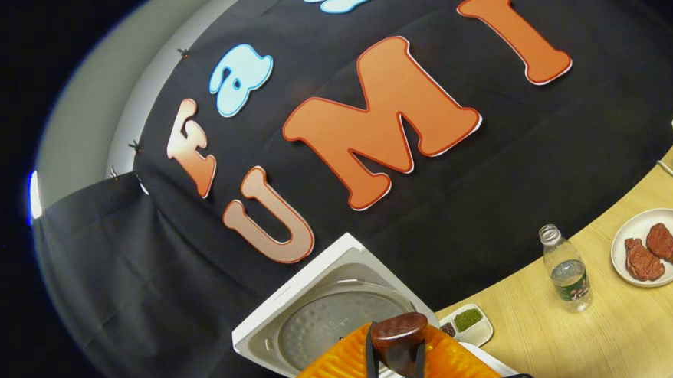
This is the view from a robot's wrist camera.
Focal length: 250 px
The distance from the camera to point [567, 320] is twenty-two centimetres.
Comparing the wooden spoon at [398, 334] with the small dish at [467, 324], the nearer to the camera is the wooden spoon.
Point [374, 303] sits twenty-six centimetres from the camera.
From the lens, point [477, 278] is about fifty-one centimetres away.
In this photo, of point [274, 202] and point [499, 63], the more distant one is point [274, 202].
